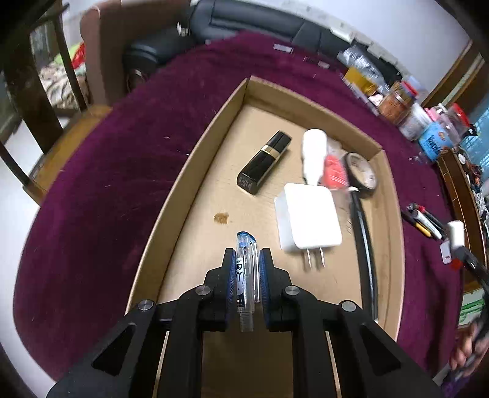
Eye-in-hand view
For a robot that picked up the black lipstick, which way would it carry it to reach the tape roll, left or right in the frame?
right
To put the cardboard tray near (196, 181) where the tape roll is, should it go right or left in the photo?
right
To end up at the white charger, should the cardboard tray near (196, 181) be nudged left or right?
right
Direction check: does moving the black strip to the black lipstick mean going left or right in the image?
left
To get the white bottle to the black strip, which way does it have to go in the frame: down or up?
down
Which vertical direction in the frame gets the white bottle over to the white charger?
down
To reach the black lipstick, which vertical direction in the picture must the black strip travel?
up
